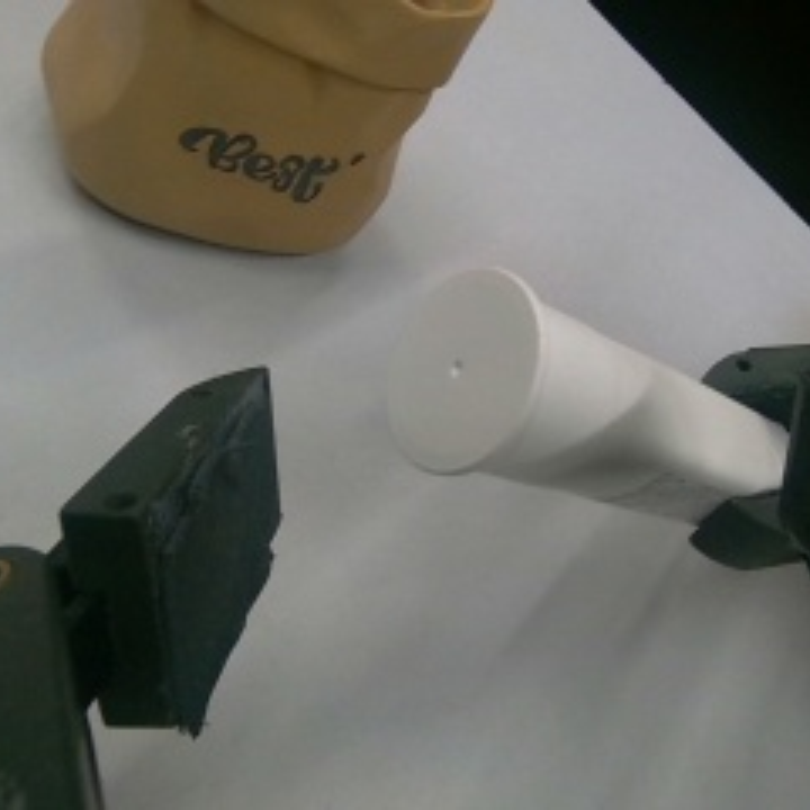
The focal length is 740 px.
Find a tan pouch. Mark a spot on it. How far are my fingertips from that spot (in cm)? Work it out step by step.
Where the fingertips would meet: at (521, 418), depth ≈ 11.2 cm
Tan pouch: at (237, 106), depth ≈ 14.9 cm
Ahead = object depth - fingertip depth = 14.9 - 11.2 = 3.7 cm
Right of the fingertips ≈ -5.4 cm
Down from the fingertips ≈ -6.3 cm
Distance = sqrt(ahead^2 + right^2 + down^2) = sqrt(3.7^2 + (-5.4)^2 + (-6.3)^2) = 9.1 cm
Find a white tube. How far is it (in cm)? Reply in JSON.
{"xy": [531, 403], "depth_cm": 8.4}
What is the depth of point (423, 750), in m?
0.145
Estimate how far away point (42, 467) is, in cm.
13.6
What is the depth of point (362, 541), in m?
0.163
